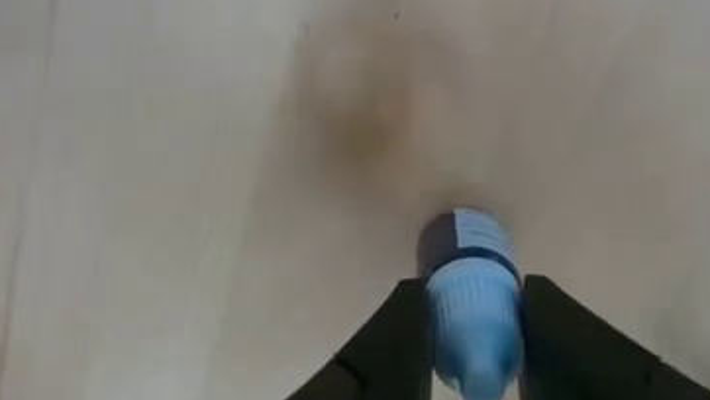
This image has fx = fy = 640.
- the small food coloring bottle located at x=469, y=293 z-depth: 3.8 inches.
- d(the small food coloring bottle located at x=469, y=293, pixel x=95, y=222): 3.6 inches.
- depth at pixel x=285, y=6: 5.3 inches.
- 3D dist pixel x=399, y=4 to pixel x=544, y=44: 1.3 inches.
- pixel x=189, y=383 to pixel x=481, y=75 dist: 3.9 inches.
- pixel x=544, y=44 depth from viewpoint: 5.3 inches.
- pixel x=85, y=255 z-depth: 5.8 inches.
